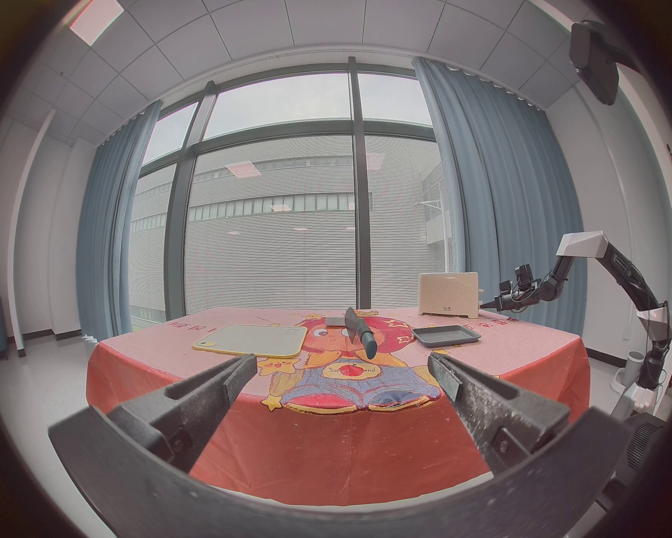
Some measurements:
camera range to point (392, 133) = 1169mm
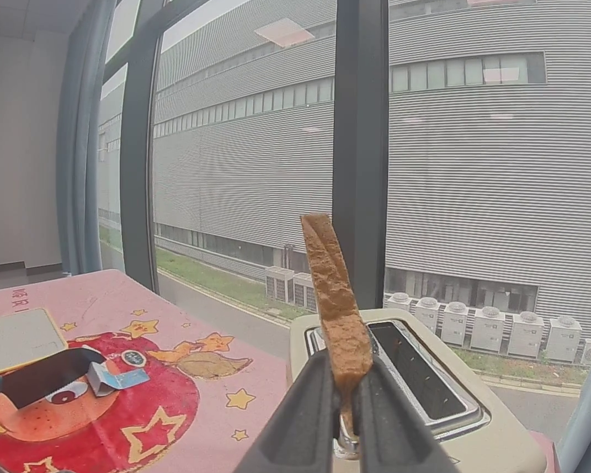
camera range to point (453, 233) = 601mm
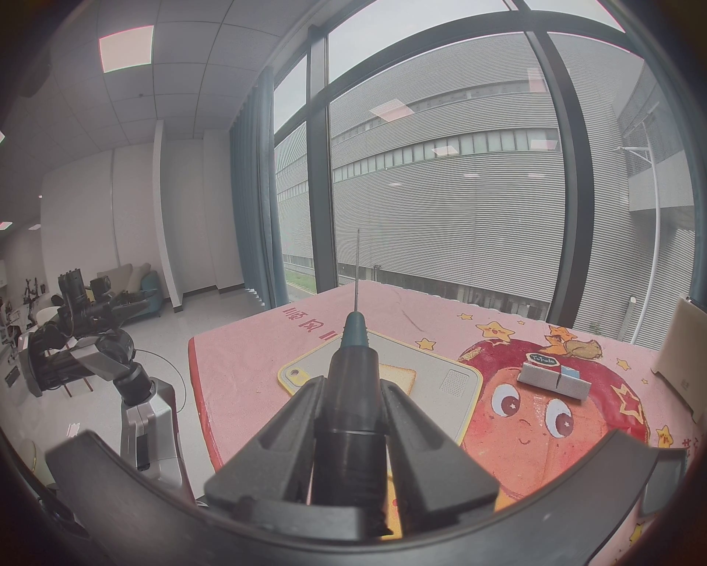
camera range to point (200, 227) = 2584mm
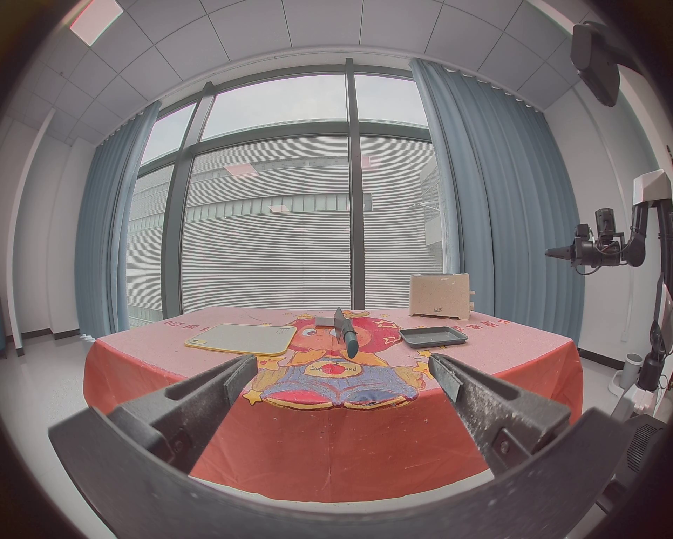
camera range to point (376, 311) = 774mm
